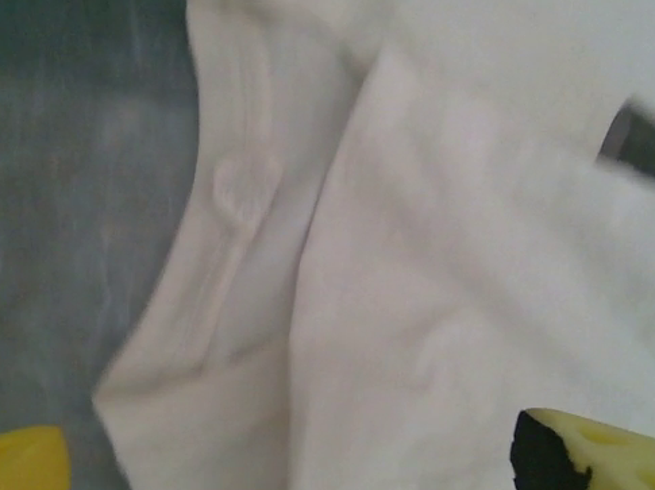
If I'm looking through this camera, how far away is the point at (97,236)?
19.9 centimetres, roughly.
At what distance from the camera does the point at (490,475) appear?
22.5 centimetres from the camera.
Could you tell me how far apart the point at (417,204) and the point at (490,475) really are?
Straight line: 11.6 centimetres.
Give me the range from the camera to the point at (253,257).
21.0 centimetres or so.
Give the depth of the point at (561,191) relative to the camera.
The depth is 23.4 centimetres.
